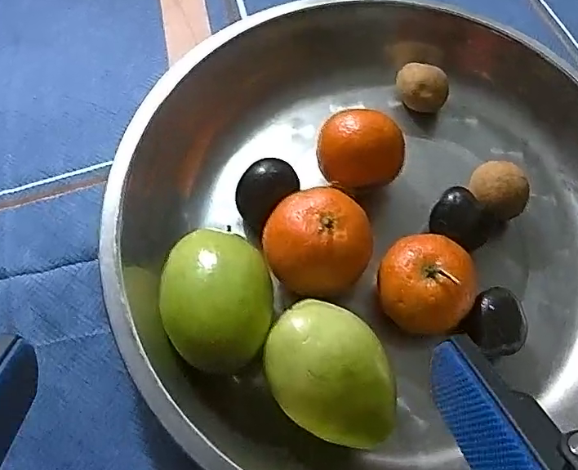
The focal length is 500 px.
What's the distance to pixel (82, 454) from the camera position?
16cm

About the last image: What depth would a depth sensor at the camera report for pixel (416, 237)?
18cm

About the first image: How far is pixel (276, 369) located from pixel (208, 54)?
13cm

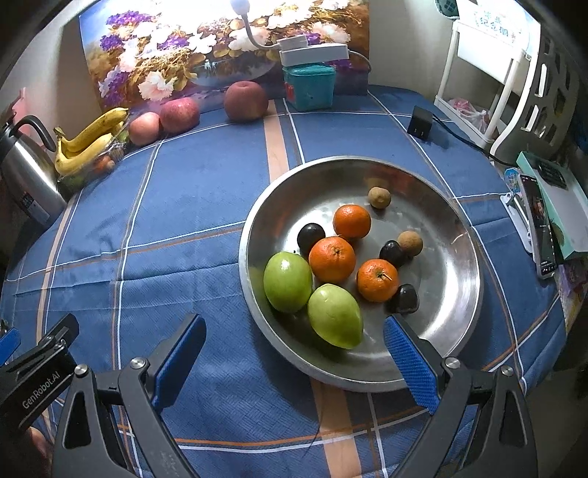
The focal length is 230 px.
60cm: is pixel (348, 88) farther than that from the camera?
no

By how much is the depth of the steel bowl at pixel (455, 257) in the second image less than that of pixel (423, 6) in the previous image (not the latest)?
3cm

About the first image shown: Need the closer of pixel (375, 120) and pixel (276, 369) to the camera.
pixel (276, 369)

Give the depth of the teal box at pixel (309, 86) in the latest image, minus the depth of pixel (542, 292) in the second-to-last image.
11cm

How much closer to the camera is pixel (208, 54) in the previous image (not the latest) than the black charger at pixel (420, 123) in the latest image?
8cm

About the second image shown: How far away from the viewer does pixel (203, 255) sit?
22cm

